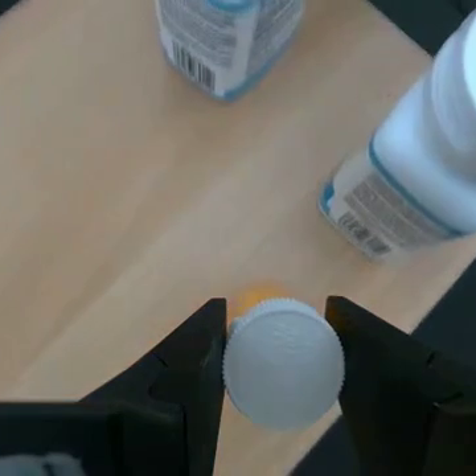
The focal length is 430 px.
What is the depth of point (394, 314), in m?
0.154
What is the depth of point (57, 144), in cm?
15.8
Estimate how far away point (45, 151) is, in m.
0.157
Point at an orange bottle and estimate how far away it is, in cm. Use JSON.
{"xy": [284, 361], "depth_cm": 8.8}
